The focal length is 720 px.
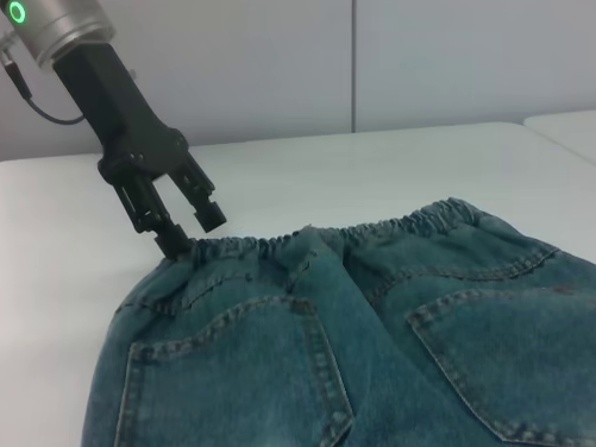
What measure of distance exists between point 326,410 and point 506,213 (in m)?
0.31

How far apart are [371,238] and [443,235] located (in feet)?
0.17

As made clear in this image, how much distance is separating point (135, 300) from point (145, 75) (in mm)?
373

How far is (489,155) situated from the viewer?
2.416 ft

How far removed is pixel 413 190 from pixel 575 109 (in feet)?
1.08

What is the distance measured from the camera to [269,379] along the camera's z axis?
37.8 centimetres

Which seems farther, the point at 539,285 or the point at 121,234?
the point at 121,234

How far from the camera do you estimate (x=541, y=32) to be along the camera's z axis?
81.1cm

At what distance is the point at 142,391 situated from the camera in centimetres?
38.7

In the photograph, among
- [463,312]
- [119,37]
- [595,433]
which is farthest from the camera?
[119,37]

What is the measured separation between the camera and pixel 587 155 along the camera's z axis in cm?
72.2

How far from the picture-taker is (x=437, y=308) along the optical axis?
436 mm

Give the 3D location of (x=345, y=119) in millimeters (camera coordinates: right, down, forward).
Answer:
(54, -119, 824)

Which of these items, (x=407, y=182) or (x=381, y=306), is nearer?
(x=381, y=306)

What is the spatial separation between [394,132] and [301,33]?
151mm

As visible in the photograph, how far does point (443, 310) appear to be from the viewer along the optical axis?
0.43m

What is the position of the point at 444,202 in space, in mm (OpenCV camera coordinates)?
(115, -16, 560)

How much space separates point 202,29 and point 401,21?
21.1cm

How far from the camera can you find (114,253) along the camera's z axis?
555 mm

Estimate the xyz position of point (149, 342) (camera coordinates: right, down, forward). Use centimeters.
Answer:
(-8.7, 7.0, 42.7)

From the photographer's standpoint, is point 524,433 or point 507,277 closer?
point 524,433

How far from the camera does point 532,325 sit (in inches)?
16.15

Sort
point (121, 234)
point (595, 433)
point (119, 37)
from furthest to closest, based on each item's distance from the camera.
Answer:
1. point (119, 37)
2. point (121, 234)
3. point (595, 433)
